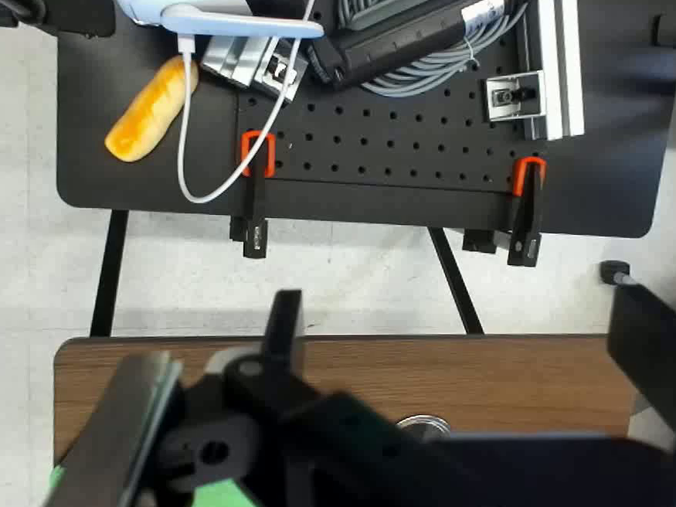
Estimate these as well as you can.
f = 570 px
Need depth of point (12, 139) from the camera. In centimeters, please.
110.7
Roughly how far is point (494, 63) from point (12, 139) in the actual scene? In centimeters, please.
95.5
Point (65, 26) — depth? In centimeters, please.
46.4
